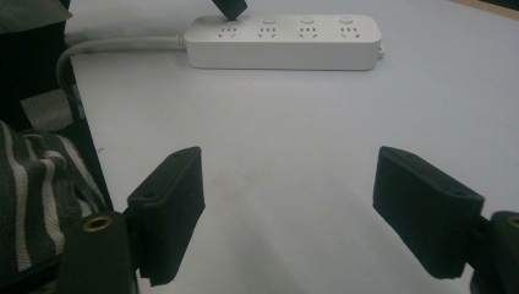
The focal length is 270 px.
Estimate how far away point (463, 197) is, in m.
0.068
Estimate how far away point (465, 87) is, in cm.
25.1
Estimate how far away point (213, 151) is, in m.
0.205
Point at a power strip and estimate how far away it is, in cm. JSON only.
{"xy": [279, 42], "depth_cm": 26.0}
